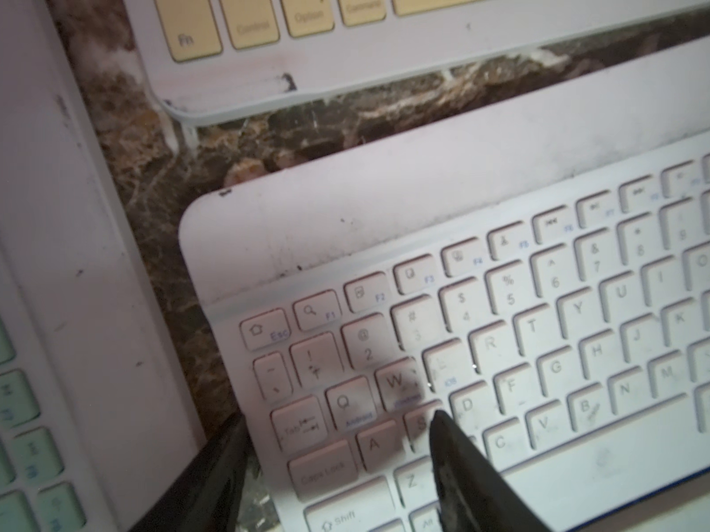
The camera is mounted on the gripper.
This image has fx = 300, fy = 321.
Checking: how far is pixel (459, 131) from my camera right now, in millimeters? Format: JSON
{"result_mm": 96}

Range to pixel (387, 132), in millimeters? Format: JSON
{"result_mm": 97}

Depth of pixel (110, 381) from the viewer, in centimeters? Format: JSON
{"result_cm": 8.0}

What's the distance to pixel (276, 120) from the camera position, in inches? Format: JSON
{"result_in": 3.5}

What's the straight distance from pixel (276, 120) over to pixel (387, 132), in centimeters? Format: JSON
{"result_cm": 3.5}

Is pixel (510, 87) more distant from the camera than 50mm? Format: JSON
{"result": true}

